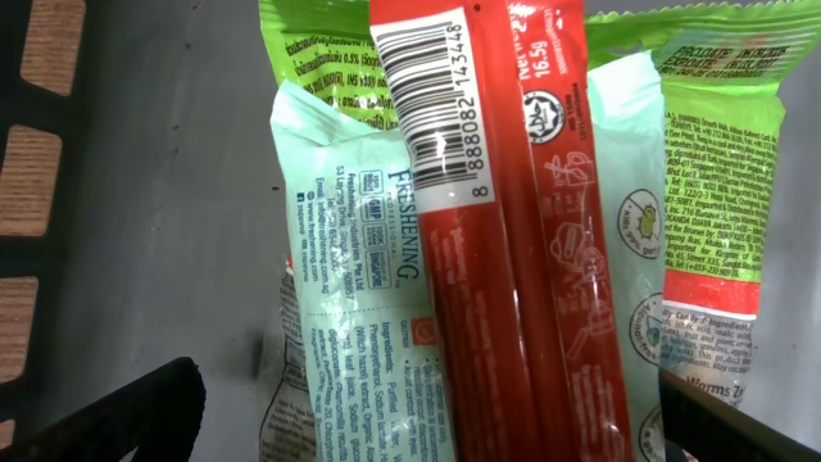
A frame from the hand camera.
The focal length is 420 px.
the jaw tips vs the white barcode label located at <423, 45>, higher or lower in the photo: lower
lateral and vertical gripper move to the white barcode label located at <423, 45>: right 3 mm, then up 69 mm
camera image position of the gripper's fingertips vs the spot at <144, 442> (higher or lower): higher
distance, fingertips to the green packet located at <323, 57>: 81 mm
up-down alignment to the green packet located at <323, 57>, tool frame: up 66 mm
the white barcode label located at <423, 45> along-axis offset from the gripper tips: 11 mm
